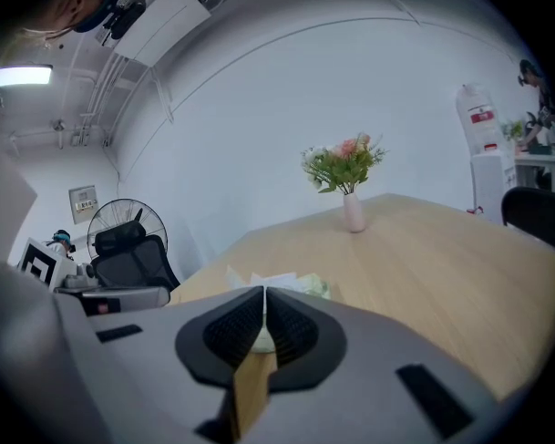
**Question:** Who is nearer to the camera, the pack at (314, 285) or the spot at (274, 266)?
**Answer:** pack at (314, 285)

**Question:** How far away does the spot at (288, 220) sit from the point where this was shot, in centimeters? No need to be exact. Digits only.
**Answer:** 93

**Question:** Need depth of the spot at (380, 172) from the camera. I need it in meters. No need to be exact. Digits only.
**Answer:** 0.70

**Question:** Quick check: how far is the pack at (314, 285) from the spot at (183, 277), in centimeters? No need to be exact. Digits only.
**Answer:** 199

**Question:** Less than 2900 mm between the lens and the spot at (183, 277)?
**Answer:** yes

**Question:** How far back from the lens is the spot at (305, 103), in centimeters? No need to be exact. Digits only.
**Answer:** 70

